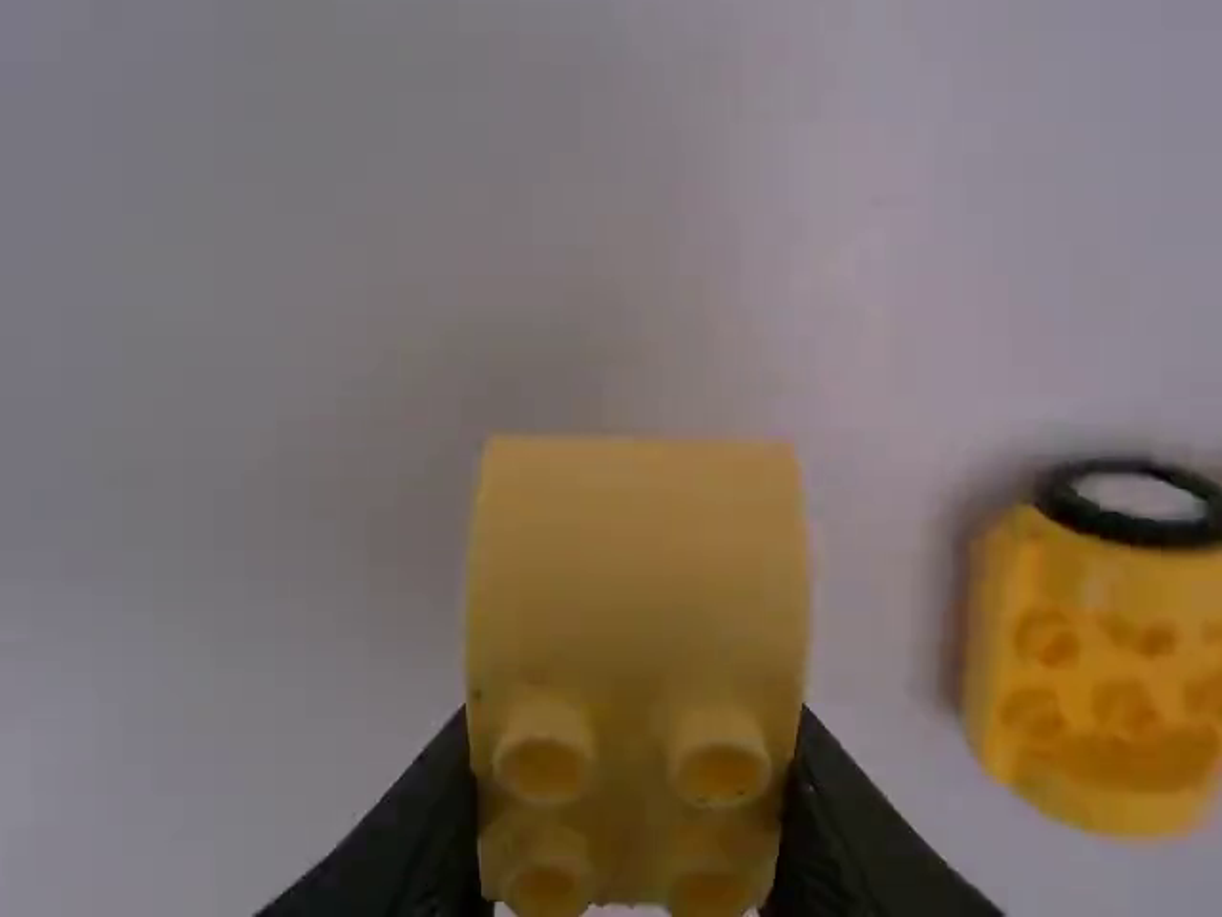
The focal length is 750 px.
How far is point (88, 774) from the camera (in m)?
0.156
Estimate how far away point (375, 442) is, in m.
0.130
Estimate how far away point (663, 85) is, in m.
0.109
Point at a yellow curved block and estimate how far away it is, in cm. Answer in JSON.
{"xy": [638, 593], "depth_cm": 7.3}
